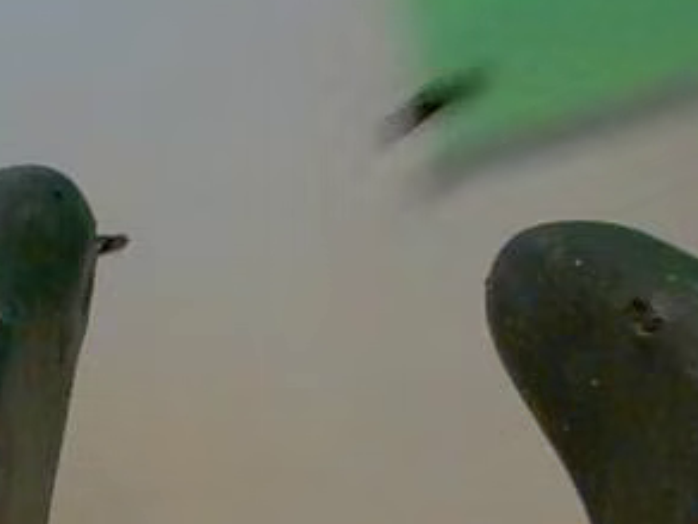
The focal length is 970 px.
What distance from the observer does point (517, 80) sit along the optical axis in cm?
51.6

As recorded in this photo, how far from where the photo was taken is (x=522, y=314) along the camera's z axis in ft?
0.311

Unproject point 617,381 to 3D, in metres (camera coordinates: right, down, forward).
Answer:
(0.021, 0.009, 0.081)

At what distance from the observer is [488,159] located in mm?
543

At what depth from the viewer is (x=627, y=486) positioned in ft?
0.272

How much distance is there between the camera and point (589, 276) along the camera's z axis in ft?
0.283

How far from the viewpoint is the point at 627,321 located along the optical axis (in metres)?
0.080

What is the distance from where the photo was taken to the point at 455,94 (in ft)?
1.700

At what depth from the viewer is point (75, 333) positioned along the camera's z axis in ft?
0.292

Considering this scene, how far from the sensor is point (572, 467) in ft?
0.311
